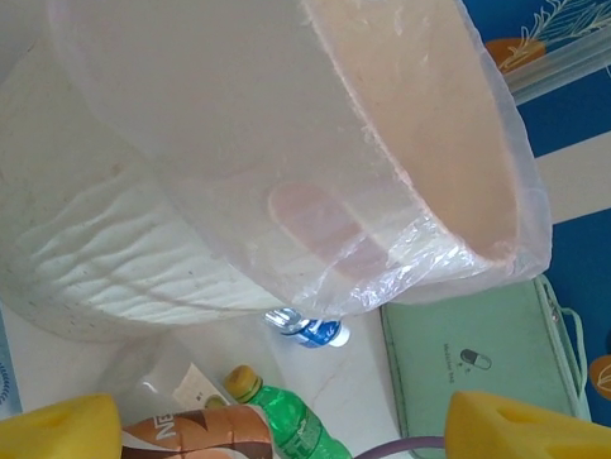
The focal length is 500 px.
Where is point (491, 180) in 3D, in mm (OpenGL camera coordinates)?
(121, 32, -331)

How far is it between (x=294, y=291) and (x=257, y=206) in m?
0.042

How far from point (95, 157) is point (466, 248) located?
16.2 cm

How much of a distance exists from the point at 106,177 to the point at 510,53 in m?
0.726

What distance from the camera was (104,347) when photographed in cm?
37.7

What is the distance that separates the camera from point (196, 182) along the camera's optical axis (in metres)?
0.192

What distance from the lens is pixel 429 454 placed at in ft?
2.193

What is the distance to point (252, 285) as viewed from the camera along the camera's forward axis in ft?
0.783

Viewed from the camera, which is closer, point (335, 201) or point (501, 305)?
point (335, 201)

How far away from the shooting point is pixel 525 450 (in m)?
0.069

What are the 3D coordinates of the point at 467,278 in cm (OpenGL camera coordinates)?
(7.1, -2.2, -22.2)

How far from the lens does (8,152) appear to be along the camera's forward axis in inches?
10.34

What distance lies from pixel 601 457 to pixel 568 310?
65.0cm

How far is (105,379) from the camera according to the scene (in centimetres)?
37.0

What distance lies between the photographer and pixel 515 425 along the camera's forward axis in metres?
0.078

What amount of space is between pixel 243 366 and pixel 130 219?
266 millimetres

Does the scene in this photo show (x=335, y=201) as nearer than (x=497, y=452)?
No

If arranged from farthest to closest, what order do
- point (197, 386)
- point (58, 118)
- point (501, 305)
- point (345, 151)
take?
point (501, 305), point (197, 386), point (58, 118), point (345, 151)

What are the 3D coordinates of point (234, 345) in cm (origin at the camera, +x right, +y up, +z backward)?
(-7.1, -11.7, -49.6)

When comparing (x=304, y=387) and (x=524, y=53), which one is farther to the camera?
(x=524, y=53)

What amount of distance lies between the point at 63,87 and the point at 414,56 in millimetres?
256

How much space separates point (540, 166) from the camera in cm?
80.1

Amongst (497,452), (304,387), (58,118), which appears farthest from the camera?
(304,387)
